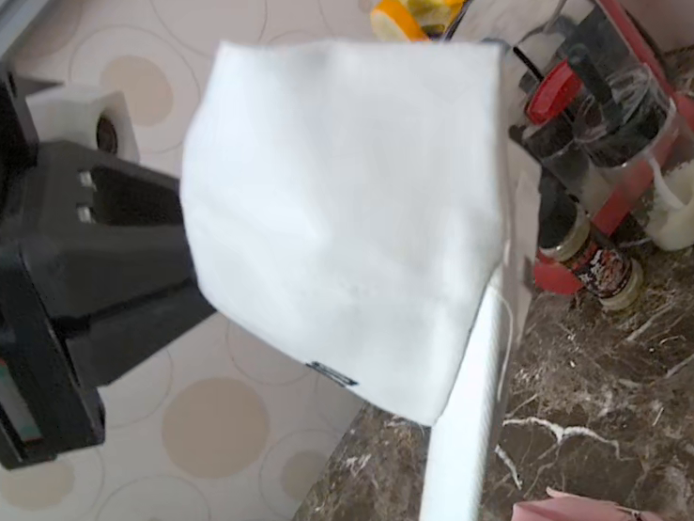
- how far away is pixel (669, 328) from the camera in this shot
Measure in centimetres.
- Roughly 38.6 cm from the viewpoint.
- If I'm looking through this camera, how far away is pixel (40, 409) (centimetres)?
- 21.9 cm, roughly.
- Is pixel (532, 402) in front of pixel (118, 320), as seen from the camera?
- No.
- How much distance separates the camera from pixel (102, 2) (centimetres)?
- I'd estimate 69.6 cm.
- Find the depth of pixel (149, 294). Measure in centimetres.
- That's 21.9 cm.
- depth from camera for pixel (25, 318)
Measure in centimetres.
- Depth: 20.5 cm.
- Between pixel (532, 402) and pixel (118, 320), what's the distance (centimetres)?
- Close to 33.2 cm.
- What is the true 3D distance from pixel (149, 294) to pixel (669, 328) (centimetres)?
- Just about 32.0 cm.
